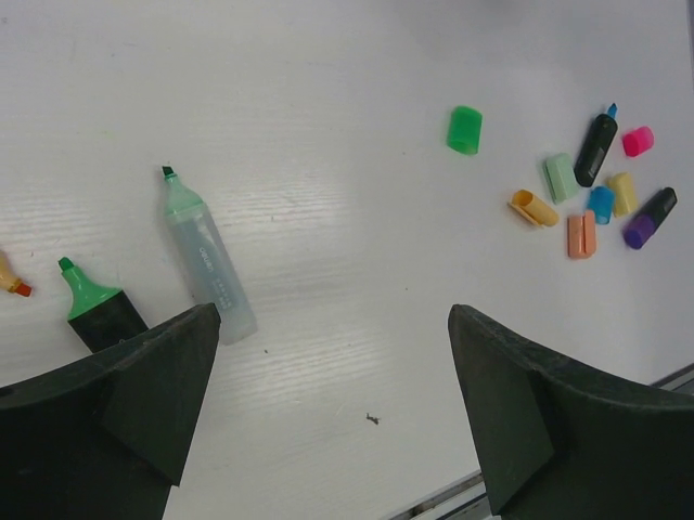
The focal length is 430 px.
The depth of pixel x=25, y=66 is 201 millimetres.
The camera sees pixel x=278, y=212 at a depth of 261 millimetres.
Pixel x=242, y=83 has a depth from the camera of 252 millimetres.
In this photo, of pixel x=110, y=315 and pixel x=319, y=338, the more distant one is pixel x=319, y=338.
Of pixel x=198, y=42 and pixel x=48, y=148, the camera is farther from pixel x=198, y=42.
